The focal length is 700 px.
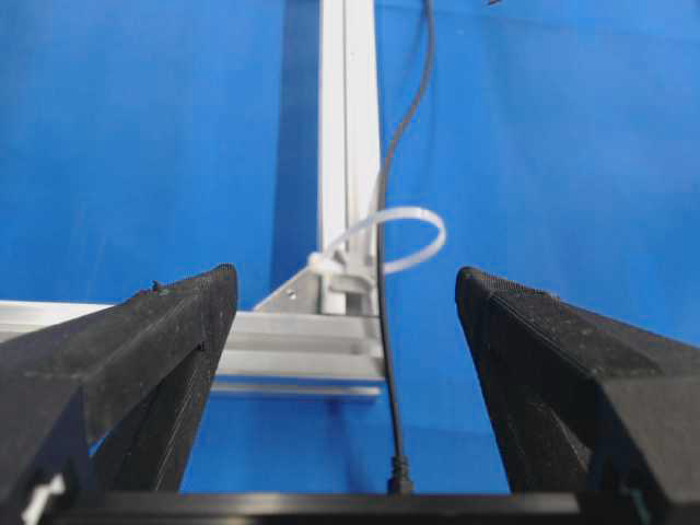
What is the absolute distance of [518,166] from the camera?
0.408 m

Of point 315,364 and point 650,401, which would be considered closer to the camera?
point 650,401

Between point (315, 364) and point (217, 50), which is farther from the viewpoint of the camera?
point (217, 50)

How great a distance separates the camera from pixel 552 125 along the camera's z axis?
16.98 inches

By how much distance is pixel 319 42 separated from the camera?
0.409m

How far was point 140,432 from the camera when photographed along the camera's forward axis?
4.63 inches

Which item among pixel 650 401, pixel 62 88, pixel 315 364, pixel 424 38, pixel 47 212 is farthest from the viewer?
pixel 424 38

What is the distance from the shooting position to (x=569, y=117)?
1.434 feet

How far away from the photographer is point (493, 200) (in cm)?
39.2

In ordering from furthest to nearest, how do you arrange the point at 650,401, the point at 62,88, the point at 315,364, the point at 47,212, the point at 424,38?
the point at 424,38 → the point at 62,88 → the point at 47,212 → the point at 315,364 → the point at 650,401

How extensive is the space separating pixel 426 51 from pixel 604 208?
15.2cm

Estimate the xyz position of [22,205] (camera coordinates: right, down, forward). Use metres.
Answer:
(-0.159, -0.027, 0.350)

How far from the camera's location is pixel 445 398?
0.324 meters

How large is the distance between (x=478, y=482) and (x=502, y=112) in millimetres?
231

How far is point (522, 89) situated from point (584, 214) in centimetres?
10.0

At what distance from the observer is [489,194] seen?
0.394 metres

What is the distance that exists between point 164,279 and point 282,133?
0.114 meters

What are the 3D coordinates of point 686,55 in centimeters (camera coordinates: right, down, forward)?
(24.7, -14.3, 48.9)

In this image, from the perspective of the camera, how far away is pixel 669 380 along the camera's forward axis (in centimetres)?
8.0

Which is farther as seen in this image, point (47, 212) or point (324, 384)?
point (47, 212)

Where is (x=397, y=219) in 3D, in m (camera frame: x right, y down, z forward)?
(0.032, -0.021, 0.374)

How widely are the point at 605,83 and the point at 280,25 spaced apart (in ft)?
0.712

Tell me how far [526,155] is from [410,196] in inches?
3.22
